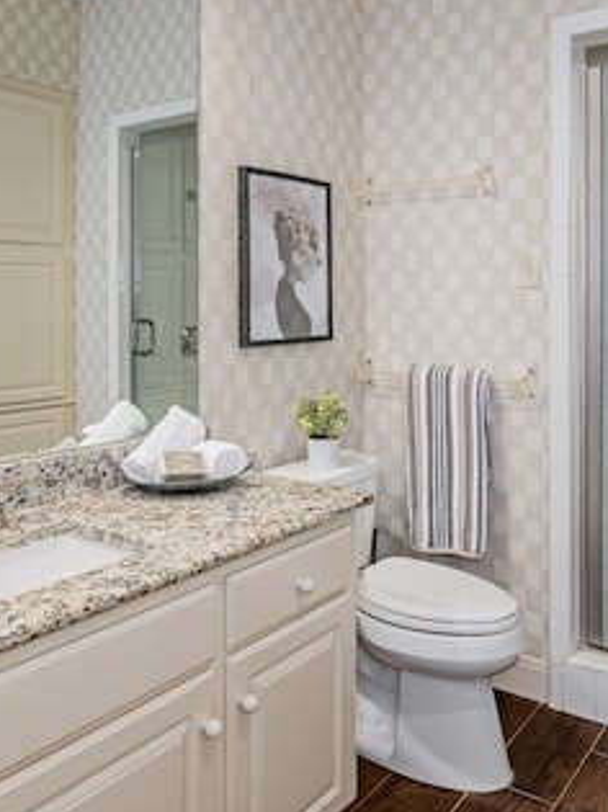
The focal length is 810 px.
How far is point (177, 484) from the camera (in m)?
1.965
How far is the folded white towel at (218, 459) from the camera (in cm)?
201.4
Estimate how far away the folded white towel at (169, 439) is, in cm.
202.3
